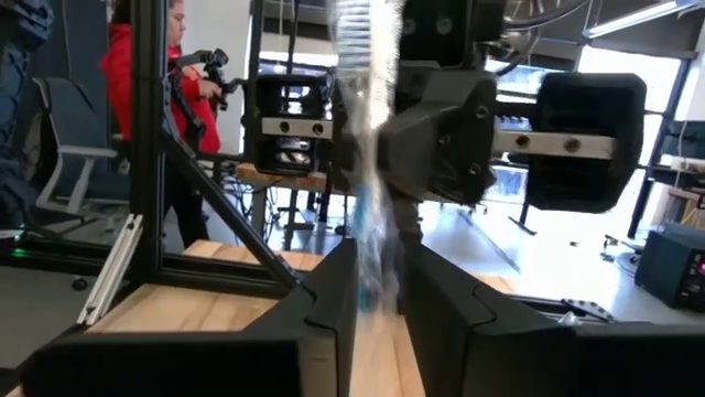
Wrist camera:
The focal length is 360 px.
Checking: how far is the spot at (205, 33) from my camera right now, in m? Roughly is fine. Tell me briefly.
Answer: Depth: 3.3m.
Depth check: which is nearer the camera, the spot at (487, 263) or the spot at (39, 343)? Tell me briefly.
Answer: Closer: the spot at (39, 343)
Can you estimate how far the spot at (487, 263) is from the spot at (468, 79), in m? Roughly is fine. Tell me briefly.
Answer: Just about 3.0m.
